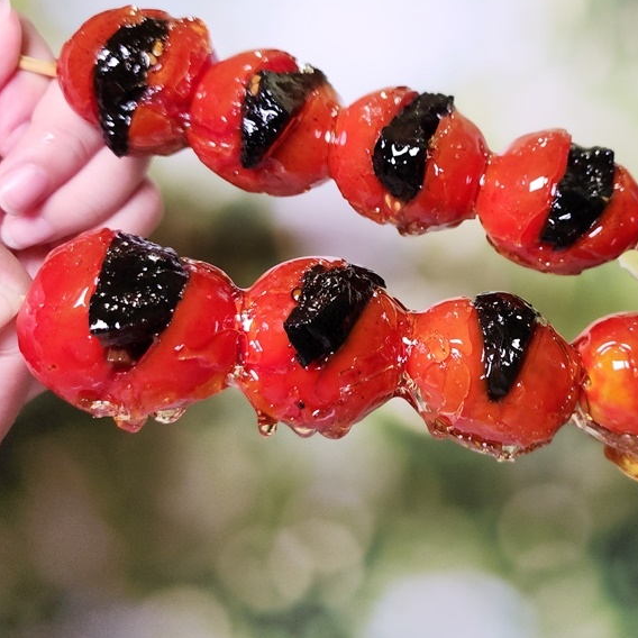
Query: Which is nearer to us in this shot, the candied tomato skewer at pixel (431, 359) or the spot at pixel (564, 562)?
Result: the candied tomato skewer at pixel (431, 359)
Query: What is the direct line distance between the candied tomato skewer at pixel (431, 359) and the cherry tomato at pixel (128, 328)? Report lengths in centimetres.
Result: ~5.2 cm
Query: Say whether the spot at pixel (635, 61) sits closer to the lens than the cherry tomato at pixel (128, 328) does. True or false?
Result: false
Query: Who's closer to the camera, the dark preserved plum filling at pixel (125, 76) or the spot at pixel (0, 118)?
Result: the dark preserved plum filling at pixel (125, 76)
Query: Estimate depth: the spot at pixel (359, 333). Report lengths in centimetres.
Result: ~17.7 cm
